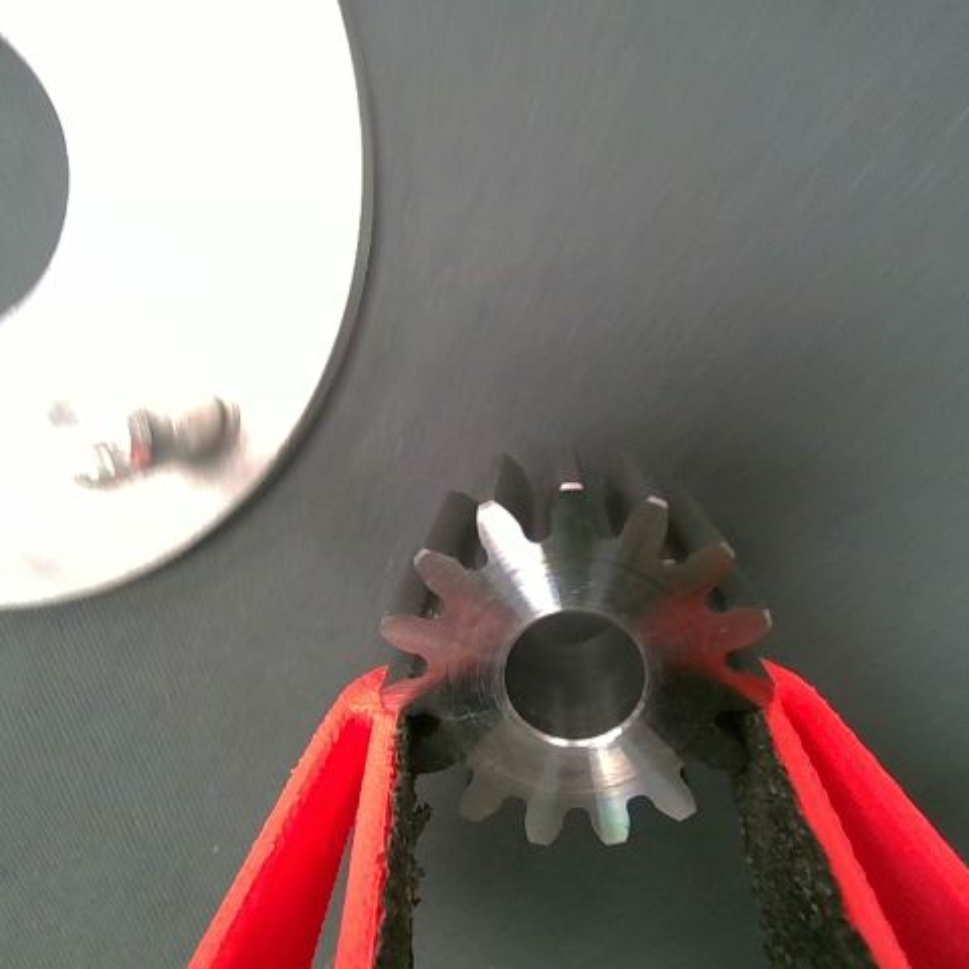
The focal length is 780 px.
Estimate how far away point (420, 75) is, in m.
0.108
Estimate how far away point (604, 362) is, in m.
0.115
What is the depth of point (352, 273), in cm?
10.9
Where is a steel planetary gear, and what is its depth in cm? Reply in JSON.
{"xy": [586, 665], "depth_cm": 8.9}
